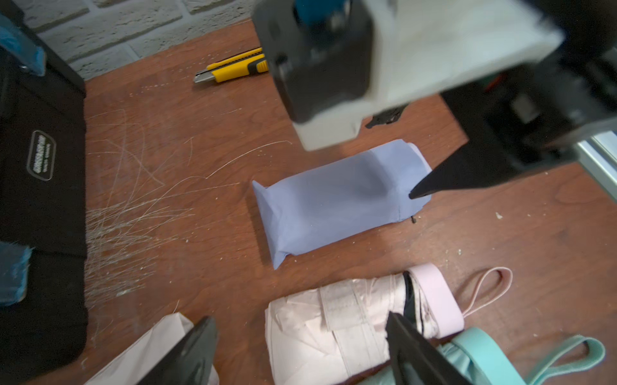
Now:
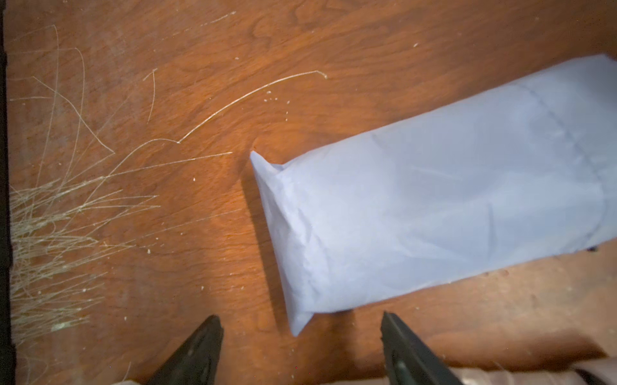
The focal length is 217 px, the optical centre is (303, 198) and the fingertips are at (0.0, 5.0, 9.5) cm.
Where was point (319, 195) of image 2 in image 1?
[288, 201]
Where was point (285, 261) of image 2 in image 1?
[270, 231]
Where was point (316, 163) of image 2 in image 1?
[286, 186]
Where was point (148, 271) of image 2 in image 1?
[186, 252]
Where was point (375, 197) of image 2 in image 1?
[312, 199]
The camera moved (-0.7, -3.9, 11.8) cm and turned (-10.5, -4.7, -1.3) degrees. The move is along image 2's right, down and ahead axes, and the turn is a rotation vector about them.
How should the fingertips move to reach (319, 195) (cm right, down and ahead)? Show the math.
Same point in image 1: (288, 201)
Lens distortion: small
Without the rotation = (288, 201) rotated by (10.5, 4.7, 1.3) degrees = (306, 161)
Disparity in y = 161 - 195 = -34 px
Pixels from centre = 161 - 198 = -37 px
Depth = (focal length * move down - pixels from centre * move ahead) / disparity = (217 * (-3.9) - (-37) * 11.8) / (-34) = (-846.3 - (-436.6)) / (-34) = -409.7 / (-34) = 12.0 cm
Right of the camera = (x - centre x) * depth / focal length = (319 - 303) * 12.0 / 217 = 0.9 cm
Down from the camera = (y - centre y) * depth / focal length = (195 - 198) * 12.0 / 217 = -0.2 cm
From the fingertips = (right, down, depth) - fingertips = (0.9, -0.2, 12.0) - (0.0, 5.0, 9.5) = (0.9, -5.2, 2.5) cm
Between the fingers? no
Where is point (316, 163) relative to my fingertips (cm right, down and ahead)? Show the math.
Same point in image 1: (286, 186)
Lens distortion: small
Without the rotation = (286, 186) rotated by (10.5, 4.7, 1.3) degrees = (304, 145)
Disparity in y = 145 - 163 = -18 px
Pixels from centre = 145 - 198 = -53 px
Depth = (focal length * move down - pixels from centre * move ahead) / disparity = (217 * (-3.9) - (-53) * 11.8) / (-18) = (-846.3 - (-625.4)) / (-18) = -220.9 / (-18) = 12.3 cm
Right of the camera = (x - centre x) * depth / focal length = (316 - 303) * 12.3 / 217 = 0.7 cm
Down from the camera = (y - centre y) * depth / focal length = (163 - 198) * 12.3 / 217 = -2.0 cm
From the fingertips = (right, down, depth) - fingertips = (0.7, -2.0, 12.3) - (0.0, 5.0, 9.5) = (0.7, -7.0, 2.8) cm
Between the fingers? no
